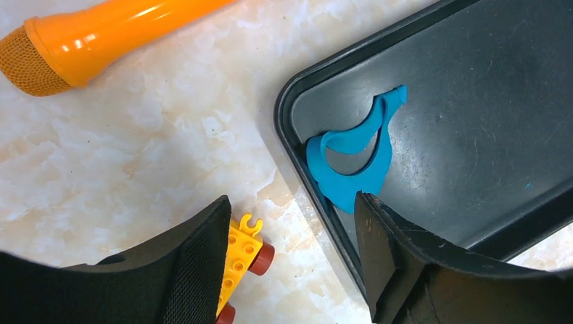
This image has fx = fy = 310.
1. the depth at the dough at (355,157)? Reply in plain English.
278 mm.
2. Tell me how far into the scene the spot at (191,155) sits, measured from the camera. Reply in plain English.
263 mm from the camera.
3. Which of these two is further from the camera: the spot at (454,69), the spot at (179,246)? Reply in plain English.
My answer is the spot at (454,69).
4. Report the point-to-point distance between the spot at (283,178) and the dough at (355,157). Reply in plain English.
Somewhere around 66 mm.
